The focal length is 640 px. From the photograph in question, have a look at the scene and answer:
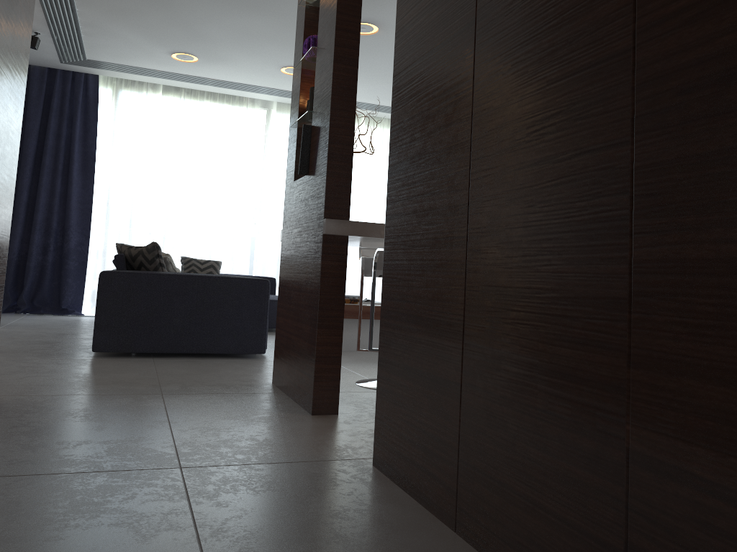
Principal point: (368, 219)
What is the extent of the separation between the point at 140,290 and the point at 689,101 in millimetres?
3437

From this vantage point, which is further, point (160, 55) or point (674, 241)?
point (160, 55)

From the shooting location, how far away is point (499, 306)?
4.18ft

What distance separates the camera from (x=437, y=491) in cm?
145

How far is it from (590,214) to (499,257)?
281mm

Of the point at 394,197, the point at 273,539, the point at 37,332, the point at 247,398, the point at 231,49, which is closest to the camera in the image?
the point at 273,539

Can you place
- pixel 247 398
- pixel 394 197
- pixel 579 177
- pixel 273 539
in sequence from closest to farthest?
pixel 579 177 → pixel 273 539 → pixel 394 197 → pixel 247 398

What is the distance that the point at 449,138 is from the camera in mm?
1546

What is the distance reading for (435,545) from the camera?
1294mm

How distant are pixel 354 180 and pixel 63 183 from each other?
323 centimetres

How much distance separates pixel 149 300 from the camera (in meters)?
3.77

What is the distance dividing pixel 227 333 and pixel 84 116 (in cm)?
401

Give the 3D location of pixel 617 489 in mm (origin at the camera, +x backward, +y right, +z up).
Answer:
(-939, 367, -400)

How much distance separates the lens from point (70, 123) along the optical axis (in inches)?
265

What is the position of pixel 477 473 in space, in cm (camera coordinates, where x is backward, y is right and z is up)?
(-130, 22, -52)

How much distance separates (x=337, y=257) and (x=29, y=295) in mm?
5192

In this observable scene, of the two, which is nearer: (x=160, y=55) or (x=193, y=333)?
(x=193, y=333)

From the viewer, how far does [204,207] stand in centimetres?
721

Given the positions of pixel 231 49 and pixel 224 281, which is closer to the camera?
pixel 224 281

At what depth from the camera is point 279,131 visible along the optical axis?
7.50m

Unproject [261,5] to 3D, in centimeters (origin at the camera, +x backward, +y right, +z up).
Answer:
(-481, -81, 162)

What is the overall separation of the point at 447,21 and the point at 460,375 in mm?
874

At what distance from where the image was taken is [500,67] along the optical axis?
1.35 m
